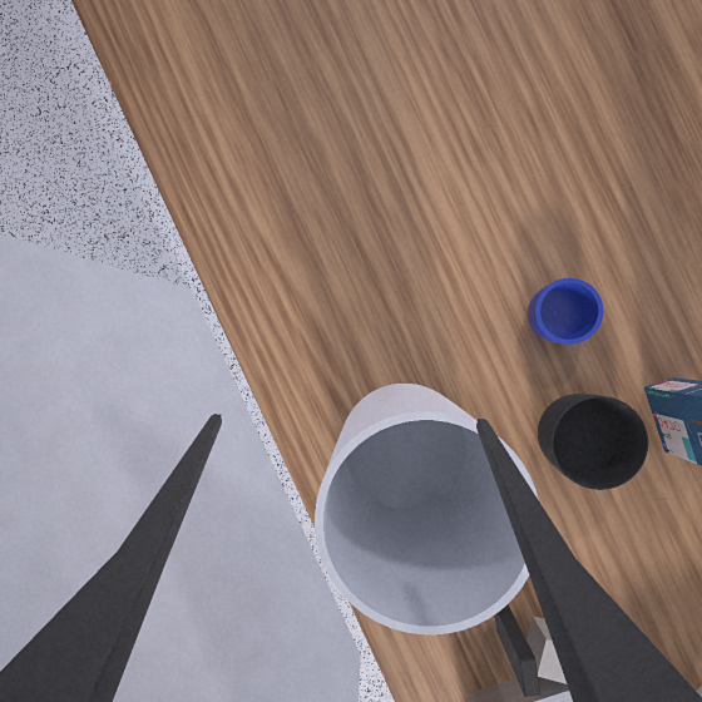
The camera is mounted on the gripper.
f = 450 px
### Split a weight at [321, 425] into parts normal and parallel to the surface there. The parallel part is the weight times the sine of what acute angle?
0 degrees.

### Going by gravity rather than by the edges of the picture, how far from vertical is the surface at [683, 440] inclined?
0 degrees.

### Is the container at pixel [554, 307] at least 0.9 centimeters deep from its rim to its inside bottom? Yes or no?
Yes.

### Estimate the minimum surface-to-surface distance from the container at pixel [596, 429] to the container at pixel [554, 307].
3.6 centimeters.

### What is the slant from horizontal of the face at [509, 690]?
90 degrees.

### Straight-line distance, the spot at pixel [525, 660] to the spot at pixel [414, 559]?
9.9 centimeters.

